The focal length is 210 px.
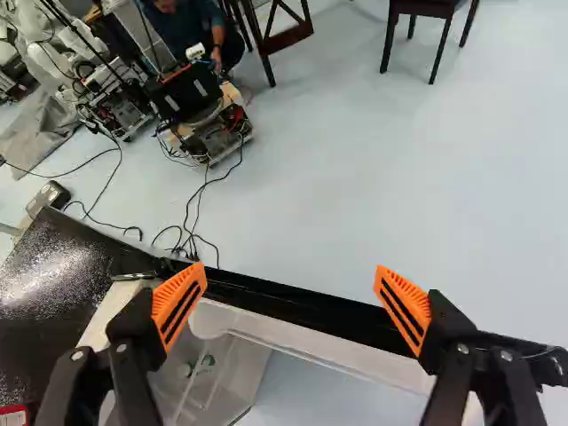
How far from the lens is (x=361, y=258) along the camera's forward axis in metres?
1.016

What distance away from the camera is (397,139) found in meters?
1.242

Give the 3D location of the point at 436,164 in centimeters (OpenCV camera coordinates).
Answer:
(77.2, -30.7, 111.7)

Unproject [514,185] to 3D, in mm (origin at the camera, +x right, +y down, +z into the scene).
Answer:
(1047, -170, 963)

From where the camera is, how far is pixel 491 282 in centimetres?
83.4

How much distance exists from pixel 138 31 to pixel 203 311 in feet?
4.786

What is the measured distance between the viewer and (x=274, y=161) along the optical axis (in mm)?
1400

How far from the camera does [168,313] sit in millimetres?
123

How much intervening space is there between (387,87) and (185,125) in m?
1.324

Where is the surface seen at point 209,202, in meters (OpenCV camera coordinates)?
(-0.551, -0.128, 1.402)

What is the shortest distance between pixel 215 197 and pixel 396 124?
1239mm

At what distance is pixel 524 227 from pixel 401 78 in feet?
3.858

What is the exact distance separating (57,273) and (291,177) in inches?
43.62

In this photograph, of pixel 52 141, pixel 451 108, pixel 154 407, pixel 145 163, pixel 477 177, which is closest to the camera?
pixel 154 407

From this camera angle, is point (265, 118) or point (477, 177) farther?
point (265, 118)

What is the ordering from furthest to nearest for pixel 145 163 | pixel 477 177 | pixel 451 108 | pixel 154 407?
1. pixel 145 163
2. pixel 451 108
3. pixel 477 177
4. pixel 154 407

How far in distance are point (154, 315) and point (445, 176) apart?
1.330 metres

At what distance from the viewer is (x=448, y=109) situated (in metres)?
1.239

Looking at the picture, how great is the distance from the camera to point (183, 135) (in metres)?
1.182

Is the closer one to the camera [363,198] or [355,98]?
[363,198]

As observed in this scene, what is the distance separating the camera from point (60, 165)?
204.0 centimetres

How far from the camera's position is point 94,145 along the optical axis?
2038mm

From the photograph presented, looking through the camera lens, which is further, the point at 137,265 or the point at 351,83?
the point at 351,83
